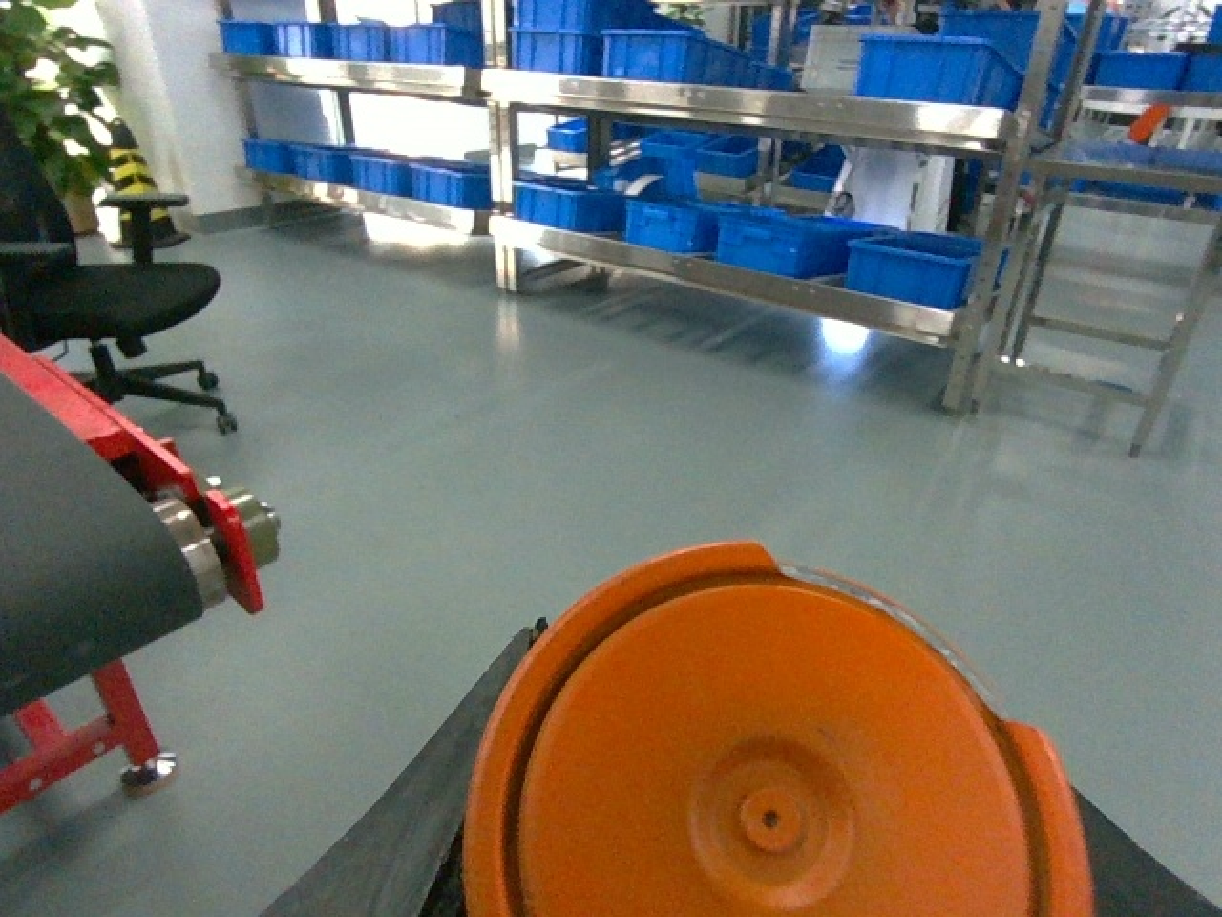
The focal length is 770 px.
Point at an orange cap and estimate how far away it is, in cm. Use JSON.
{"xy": [774, 755], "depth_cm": 6.7}
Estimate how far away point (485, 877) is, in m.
0.068
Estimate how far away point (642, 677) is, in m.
0.069
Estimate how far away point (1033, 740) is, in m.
0.074
